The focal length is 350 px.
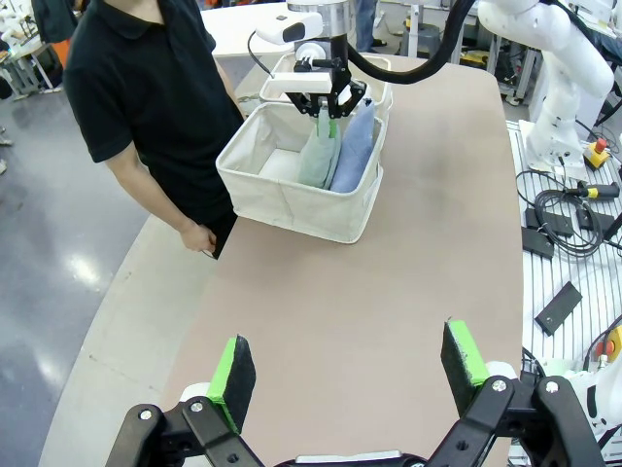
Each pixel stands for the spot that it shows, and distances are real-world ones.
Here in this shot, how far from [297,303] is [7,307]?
2.348 m

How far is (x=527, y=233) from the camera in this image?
2.592ft

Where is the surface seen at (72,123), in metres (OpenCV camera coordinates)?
(-2.373, -1.143, 2.842)

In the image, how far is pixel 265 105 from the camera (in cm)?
73.5

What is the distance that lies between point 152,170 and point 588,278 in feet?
3.787

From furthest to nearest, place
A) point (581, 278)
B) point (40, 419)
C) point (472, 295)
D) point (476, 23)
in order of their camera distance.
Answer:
point (476, 23) > point (40, 419) > point (581, 278) > point (472, 295)

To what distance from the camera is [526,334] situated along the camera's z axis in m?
0.669

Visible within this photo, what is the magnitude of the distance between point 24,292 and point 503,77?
368.7 cm

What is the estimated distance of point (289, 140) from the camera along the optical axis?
805mm

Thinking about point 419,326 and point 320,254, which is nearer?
point 419,326

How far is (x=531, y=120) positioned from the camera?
2107mm

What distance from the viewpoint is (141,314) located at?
1597 millimetres

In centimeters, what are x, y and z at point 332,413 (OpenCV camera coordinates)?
(3.7, 27.9, 50.9)

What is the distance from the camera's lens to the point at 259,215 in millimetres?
716

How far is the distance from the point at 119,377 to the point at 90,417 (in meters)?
0.271

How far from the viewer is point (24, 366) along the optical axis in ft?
4.873

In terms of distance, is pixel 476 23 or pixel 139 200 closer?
pixel 139 200
